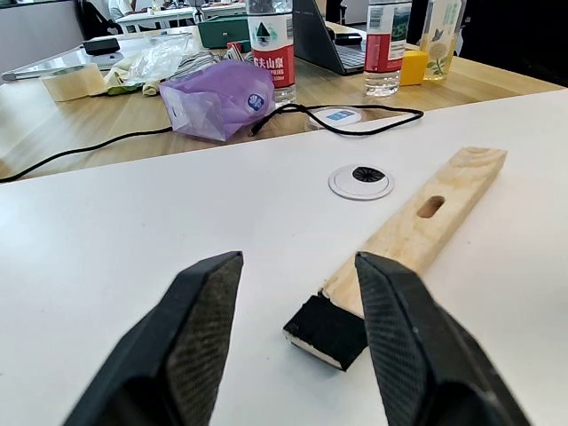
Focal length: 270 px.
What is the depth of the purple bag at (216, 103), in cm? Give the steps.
Real span ≈ 15.5 cm
Endpoints: (171, 119), (273, 83)
Span in the image = sqrt((273 - 171)^2 + (119 - 83)^2) = 108 px
Distance = focal length * real span / span in the image = 270 * 15.5 / 108 = 38.8 cm
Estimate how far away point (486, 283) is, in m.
0.17
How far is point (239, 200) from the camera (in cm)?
24.4
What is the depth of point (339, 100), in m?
0.45
